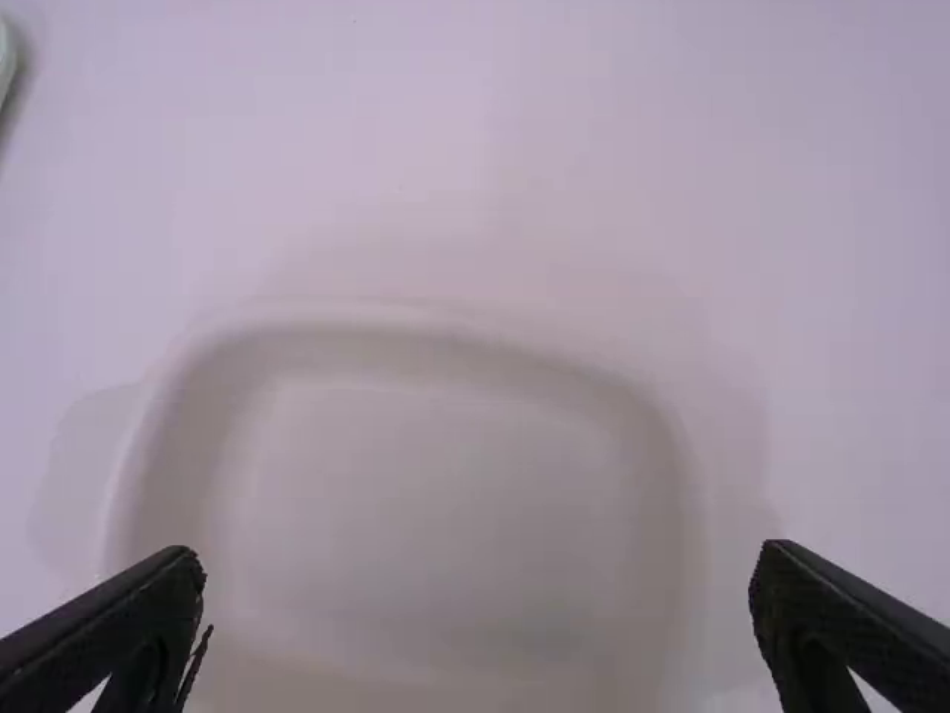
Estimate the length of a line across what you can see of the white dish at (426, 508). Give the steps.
True span ≈ 18.5 cm
Edges: (110, 508), (680, 508)
Span in pixels = 680 - 110 = 570 px
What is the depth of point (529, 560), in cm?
21.5
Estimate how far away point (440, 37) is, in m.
0.274
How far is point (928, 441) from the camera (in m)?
0.228
